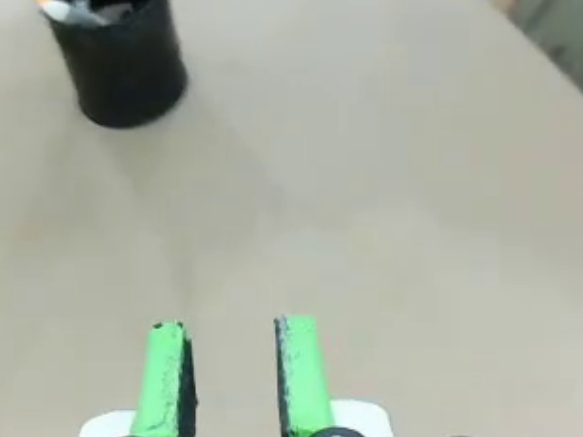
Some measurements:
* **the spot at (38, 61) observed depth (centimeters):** 48.8
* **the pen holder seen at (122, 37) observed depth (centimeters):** 38.2
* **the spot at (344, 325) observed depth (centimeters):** 38.0
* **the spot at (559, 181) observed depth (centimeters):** 42.5
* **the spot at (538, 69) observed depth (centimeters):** 47.4
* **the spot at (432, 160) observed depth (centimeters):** 43.5
